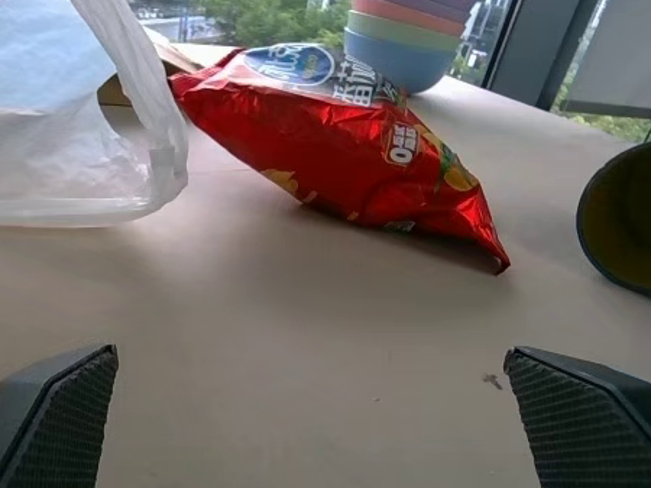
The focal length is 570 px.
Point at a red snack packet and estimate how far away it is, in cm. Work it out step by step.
Pixel: (304, 115)
Edge pixels: (225, 58), (506, 252)
Apparent size = sqrt((506 - 225)^2 + (252 - 58)^2) = 341 px
Real size: about 19.0 cm
Depth = focal length * real size / apparent size = 570 * 19.0 / 341 = 31.8 cm
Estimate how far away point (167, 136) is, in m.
0.24
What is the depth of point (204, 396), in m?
0.19
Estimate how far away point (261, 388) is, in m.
0.20
